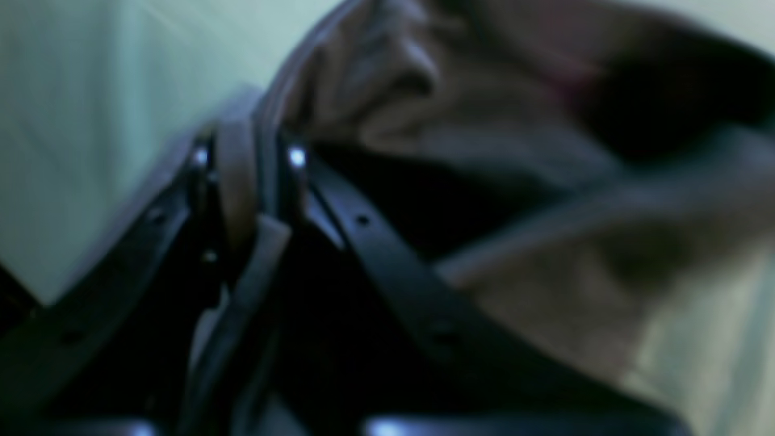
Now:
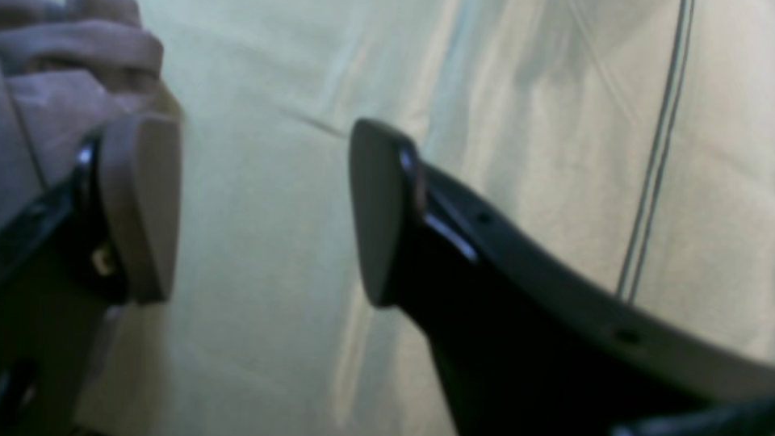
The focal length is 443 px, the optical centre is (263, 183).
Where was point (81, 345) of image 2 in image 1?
on the gripper
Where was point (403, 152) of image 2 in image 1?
on the gripper
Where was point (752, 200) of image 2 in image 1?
out of view
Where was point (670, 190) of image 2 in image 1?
out of view
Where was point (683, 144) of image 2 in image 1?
out of view
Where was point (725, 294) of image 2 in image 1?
out of view
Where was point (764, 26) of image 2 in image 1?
out of view
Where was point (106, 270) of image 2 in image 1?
on the gripper
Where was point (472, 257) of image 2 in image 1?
on the gripper
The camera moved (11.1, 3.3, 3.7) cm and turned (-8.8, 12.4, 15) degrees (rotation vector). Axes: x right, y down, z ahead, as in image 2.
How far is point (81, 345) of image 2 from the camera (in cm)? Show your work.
Match in image 1: it moves with the camera, so can't triangulate
Depth by eye ≈ 8.3 cm
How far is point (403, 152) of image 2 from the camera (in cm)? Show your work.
Match in image 1: it moves with the camera, so can't triangulate
Depth by eye ≈ 8.4 cm
